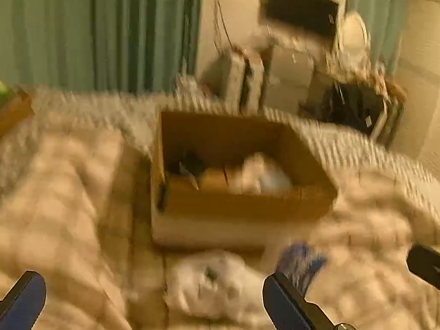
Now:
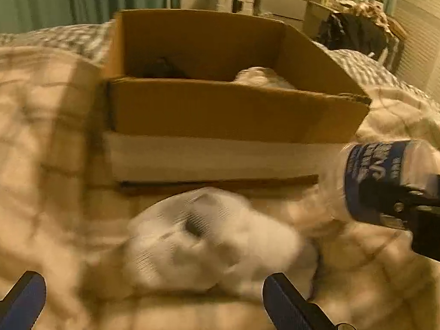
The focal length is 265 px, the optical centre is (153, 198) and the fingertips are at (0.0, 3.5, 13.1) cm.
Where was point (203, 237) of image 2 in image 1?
[217, 282]
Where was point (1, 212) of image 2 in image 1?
[78, 256]
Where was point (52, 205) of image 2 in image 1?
[106, 255]
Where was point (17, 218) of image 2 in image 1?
[87, 262]
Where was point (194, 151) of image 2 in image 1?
[211, 228]
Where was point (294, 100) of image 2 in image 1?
[279, 201]
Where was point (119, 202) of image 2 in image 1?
[154, 257]
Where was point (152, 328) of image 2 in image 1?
out of view
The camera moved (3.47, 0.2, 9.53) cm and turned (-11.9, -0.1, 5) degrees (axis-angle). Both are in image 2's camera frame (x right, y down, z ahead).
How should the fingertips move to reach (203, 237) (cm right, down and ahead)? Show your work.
In image 1: (217, 282)
Lens distortion: too large to triangulate
Estimated depth: about 13.6 cm
Right of the camera = (x - centre x) * depth / focal length = (203 - 153) * 13.6 / 265 = 2.6 cm
Down from the camera = (y - centre y) * depth / focal length = (237 - 198) * 13.6 / 265 = 2.0 cm
From the fingertips = (right, down, depth) - fingertips = (2.6, 2.0, 13.6) - (0.0, 3.5, 13.1) = (2.6, -1.5, 0.5) cm
Between the fingers? maybe
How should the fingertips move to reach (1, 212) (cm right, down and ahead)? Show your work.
In image 1: (78, 256)
Lens distortion: too large to triangulate
Estimated depth: about 15.8 cm
Right of the camera: about -10.3 cm
Down from the camera: about 0.9 cm
From the fingertips = (right, down, depth) - fingertips = (-10.3, 0.9, 15.8) - (0.0, 3.5, 13.1) = (-10.3, -2.6, 2.7) cm
Between the fingers? no
